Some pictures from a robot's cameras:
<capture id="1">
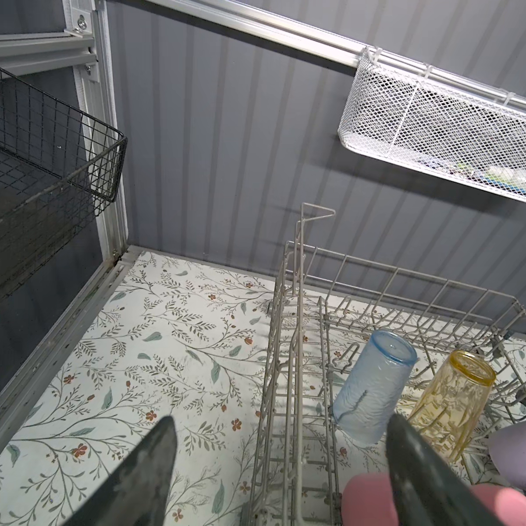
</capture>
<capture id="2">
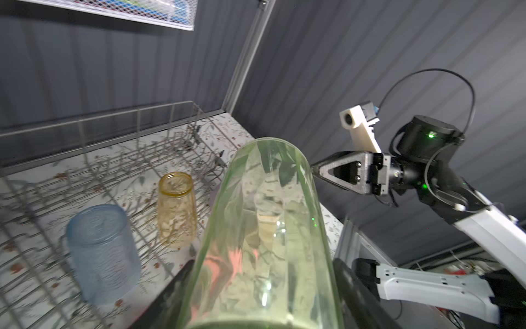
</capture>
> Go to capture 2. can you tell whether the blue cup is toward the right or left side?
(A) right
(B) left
(B)
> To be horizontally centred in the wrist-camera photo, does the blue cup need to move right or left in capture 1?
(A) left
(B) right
(A)
